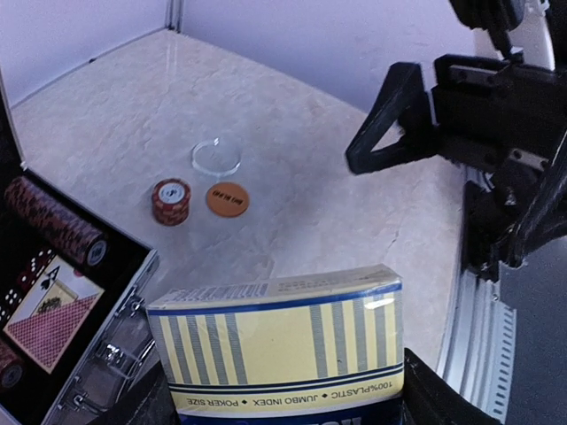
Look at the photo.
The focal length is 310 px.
1. Which has the larger depth value, the spot at pixel [40, 318] or the striped deck at [279, 340]?
A: the striped deck at [279, 340]
B: the spot at pixel [40, 318]
B
2. Work out how far the spot at pixel [167, 147] is from the camera's viewpoint.
A: 384 millimeters
B: 248 millimeters
A
3. How far back from the lens is the spot at pixel [67, 328]?
A: 108 millimeters
B: 204 millimeters
B
4. depth of the red deck at [53, 327]
A: 200 millimeters
B: 133 millimeters
A
5. Tell me if the orange button at [228, 199] is beyond 440 millimeters from the camera.
A: No
B: Yes
A
6. i need the depth for the spot at pixel [474, 326]
A: 586 millimeters
B: 326 millimeters
C: 1056 millimeters
D: 1903 millimeters
B
7. distance from camera to the spot at pixel [255, 107]?
A: 1250 millimeters
B: 477 millimeters
C: 772 millimeters
D: 295 millimeters
B
8. Is the spot at pixel [354, 332] further away from the camera than the spot at pixel [239, 168]?
A: Yes
B: No
B
